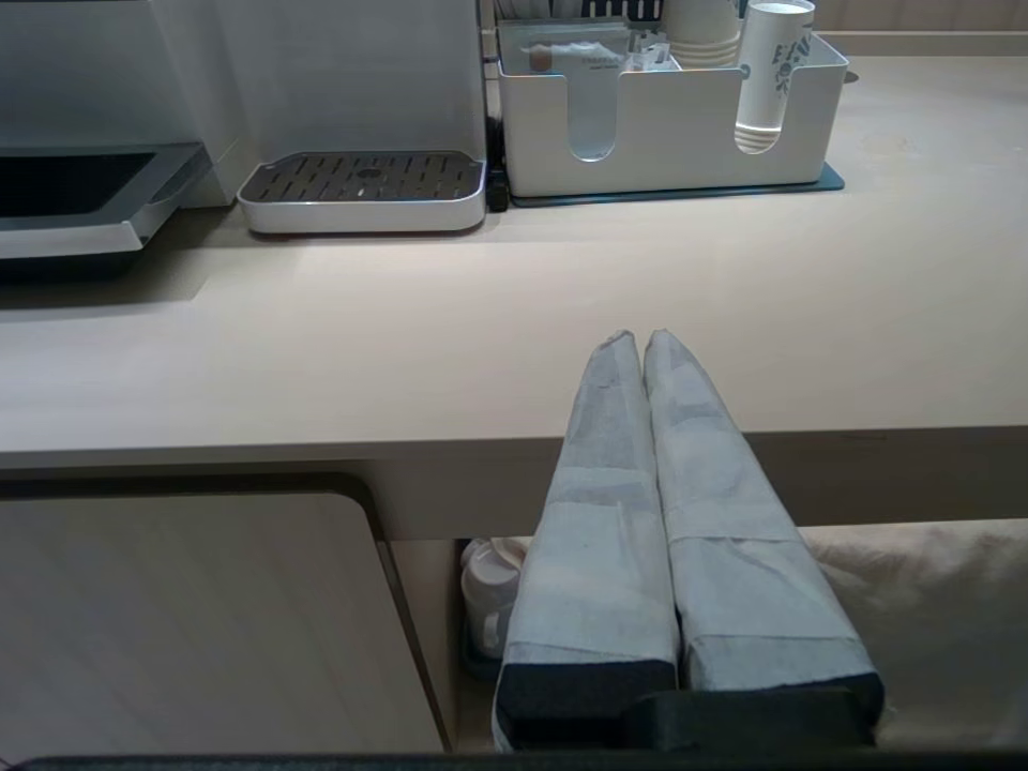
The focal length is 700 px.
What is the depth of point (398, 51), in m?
0.544
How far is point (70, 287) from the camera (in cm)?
49.7
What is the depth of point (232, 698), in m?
0.581
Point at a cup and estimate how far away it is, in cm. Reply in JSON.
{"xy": [777, 33], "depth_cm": 53.9}
